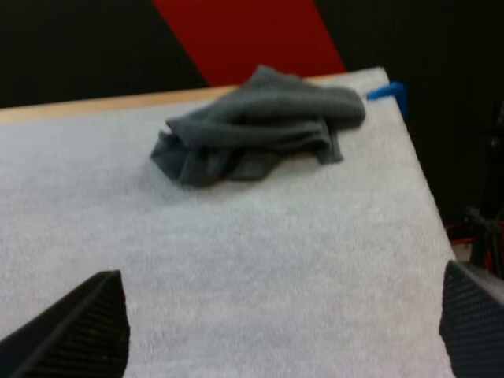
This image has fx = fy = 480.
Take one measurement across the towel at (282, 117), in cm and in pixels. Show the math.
True span ~ 26.9 cm
Opposite edges: (155, 145), (361, 101)
Span in the image = sqrt((361 - 155)**2 + (145 - 101)**2) = 211 px
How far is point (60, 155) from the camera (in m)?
0.65
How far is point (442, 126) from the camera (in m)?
1.02
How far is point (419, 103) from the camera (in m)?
0.98
